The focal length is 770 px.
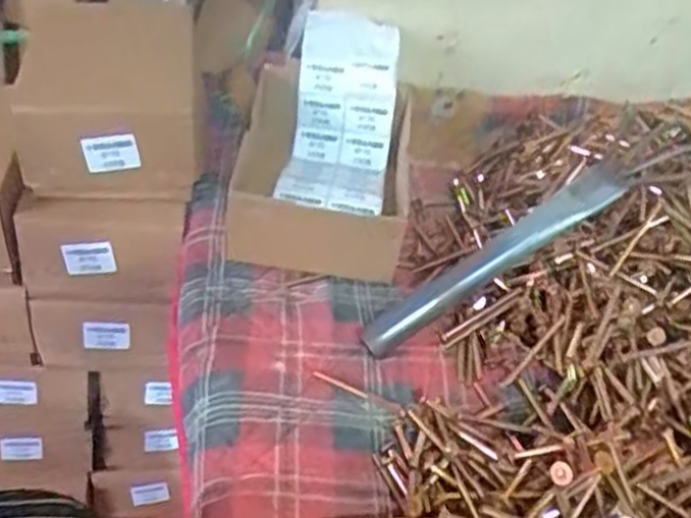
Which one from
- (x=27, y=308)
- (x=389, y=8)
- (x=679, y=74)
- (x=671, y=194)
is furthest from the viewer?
(x=679, y=74)

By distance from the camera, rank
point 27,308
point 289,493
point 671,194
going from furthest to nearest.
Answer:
point 27,308 > point 671,194 > point 289,493

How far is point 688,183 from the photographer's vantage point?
590mm

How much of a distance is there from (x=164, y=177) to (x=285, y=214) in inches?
4.45

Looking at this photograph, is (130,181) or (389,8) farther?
(389,8)

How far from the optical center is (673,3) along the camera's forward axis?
0.780 meters

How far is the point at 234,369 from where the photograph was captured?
20.39 inches

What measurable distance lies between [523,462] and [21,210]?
0.413 m

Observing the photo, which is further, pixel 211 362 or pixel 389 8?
pixel 389 8

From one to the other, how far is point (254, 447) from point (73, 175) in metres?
0.267

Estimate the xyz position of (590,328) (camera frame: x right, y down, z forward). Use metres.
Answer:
(0.181, 0.051, 0.572)

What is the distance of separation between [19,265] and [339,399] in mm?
290

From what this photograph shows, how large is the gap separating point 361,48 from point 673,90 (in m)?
0.369

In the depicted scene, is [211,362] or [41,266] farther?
[41,266]

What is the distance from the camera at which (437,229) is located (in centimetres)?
66.3

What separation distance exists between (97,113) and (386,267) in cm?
24.5

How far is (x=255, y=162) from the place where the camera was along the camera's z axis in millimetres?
698

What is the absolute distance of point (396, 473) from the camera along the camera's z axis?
468 mm

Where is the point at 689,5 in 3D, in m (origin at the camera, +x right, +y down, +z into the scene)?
(0.347, -0.256, 0.784)

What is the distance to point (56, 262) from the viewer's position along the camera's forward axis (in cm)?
62.8

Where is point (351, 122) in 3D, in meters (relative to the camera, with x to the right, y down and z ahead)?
(0.005, -0.126, 0.713)

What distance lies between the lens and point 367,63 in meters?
0.700

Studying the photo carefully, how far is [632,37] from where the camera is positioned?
79.5cm
